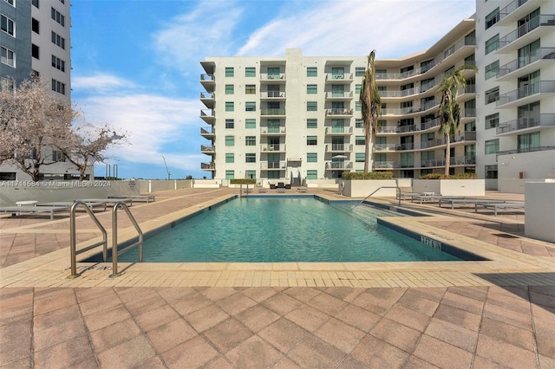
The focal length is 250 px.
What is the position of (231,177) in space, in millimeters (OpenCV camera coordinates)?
(-7470, -1187, 40219)

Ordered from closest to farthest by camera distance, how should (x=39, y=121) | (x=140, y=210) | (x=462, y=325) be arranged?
(x=462, y=325) → (x=140, y=210) → (x=39, y=121)

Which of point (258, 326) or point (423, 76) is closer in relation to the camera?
point (258, 326)

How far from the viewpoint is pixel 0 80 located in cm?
2433

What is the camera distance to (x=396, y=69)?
137ft

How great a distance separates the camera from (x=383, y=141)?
136 ft

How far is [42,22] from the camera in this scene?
3064 cm

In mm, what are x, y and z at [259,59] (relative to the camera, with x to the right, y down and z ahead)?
(-2876, -20270, 40406)

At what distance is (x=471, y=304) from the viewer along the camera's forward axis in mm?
2902

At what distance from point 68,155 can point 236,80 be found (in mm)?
28836

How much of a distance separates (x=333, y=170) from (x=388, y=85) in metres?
16.9

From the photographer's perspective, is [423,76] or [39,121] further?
[423,76]

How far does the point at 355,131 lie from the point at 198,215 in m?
35.5

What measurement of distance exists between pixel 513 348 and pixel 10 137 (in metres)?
19.7

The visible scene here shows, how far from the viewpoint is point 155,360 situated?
2002 mm

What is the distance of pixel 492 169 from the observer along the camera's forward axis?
28328 millimetres

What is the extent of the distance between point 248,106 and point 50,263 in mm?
39004

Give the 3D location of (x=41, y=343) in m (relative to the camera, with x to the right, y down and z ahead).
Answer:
(-2.11, 1.42, 2.23)

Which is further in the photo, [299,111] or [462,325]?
[299,111]

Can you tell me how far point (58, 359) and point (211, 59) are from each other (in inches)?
1761

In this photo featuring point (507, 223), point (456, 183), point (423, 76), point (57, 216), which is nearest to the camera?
point (507, 223)

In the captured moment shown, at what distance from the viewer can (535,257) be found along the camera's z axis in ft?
15.0

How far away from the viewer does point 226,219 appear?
425 inches
